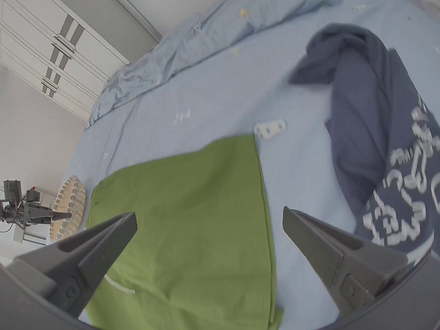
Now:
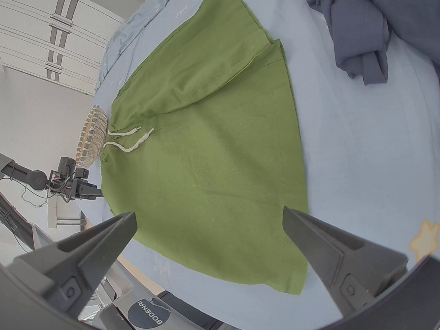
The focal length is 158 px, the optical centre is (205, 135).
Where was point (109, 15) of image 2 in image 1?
[113, 52]
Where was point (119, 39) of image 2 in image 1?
[115, 92]
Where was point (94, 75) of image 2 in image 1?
[88, 103]
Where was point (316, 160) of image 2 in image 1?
out of view
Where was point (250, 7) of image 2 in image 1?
[270, 210]
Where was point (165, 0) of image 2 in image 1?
[169, 74]
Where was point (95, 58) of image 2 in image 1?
[92, 89]
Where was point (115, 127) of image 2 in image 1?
hidden
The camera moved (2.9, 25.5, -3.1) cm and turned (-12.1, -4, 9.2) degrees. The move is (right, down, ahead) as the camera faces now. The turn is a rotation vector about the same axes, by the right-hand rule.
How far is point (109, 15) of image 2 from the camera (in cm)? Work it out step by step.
Same point in image 1: (113, 52)
Lens distortion: too large to triangulate
Depth by eye ~ 100.6 cm
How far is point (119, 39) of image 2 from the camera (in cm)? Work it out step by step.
Same point in image 1: (115, 92)
Lens distortion: too large to triangulate
Depth by eye ~ 77.9 cm
